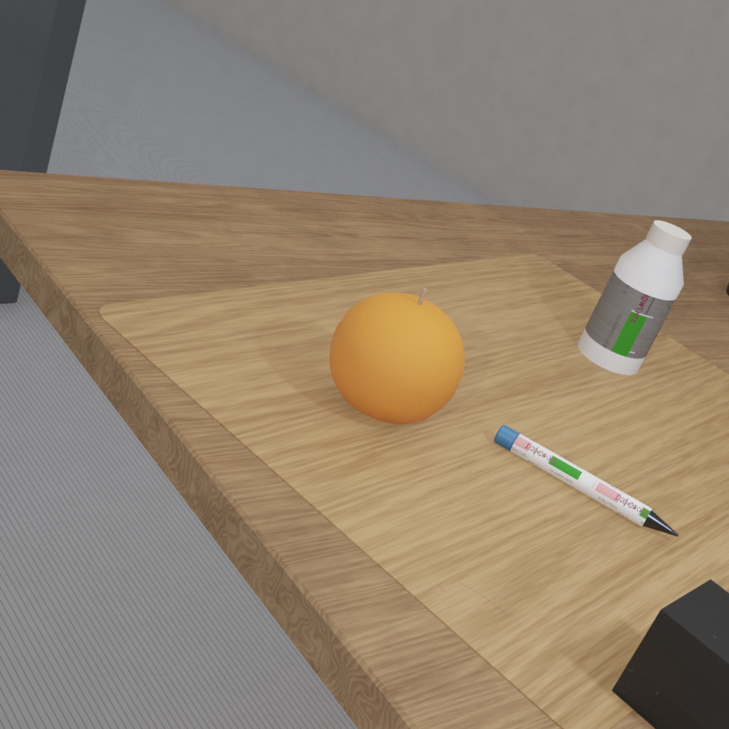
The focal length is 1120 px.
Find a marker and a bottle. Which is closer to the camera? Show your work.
Marker: at (580, 480), depth: about 67.1 cm
Bottle: at (636, 300), depth: about 83.3 cm
Compare the depths: 67.1 < 83.3
Closer: marker
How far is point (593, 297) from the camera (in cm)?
99.2
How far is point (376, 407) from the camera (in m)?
0.639
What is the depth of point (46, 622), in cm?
138.5
